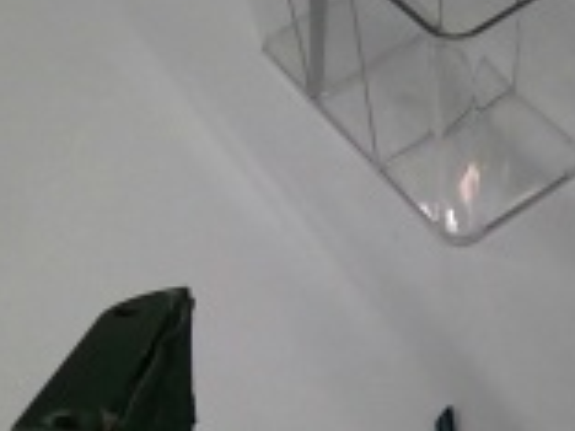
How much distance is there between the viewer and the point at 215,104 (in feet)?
1.033

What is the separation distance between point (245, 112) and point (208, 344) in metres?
0.098

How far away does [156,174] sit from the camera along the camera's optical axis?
29.9cm

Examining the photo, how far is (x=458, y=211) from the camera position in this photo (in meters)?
0.247

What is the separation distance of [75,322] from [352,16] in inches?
5.24

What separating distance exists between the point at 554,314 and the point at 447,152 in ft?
0.194

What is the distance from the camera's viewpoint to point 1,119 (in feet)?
1.097

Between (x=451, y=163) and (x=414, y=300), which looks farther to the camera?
(x=414, y=300)

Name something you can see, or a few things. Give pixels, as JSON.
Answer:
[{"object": "clear divided holder", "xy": [481, 34]}]

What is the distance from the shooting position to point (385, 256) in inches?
10.16

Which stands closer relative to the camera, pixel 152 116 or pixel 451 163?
pixel 451 163

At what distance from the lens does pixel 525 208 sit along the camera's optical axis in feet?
0.846

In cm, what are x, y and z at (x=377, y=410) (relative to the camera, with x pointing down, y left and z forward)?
(5.7, -2.6, 22.7)

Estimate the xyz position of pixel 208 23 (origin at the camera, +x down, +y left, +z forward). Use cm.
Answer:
(-7.9, 3.2, 34.4)

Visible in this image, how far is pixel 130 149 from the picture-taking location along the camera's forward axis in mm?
310

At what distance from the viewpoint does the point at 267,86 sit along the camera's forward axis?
0.314 metres

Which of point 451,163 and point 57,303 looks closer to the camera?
point 451,163

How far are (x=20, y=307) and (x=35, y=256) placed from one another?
0.070 ft
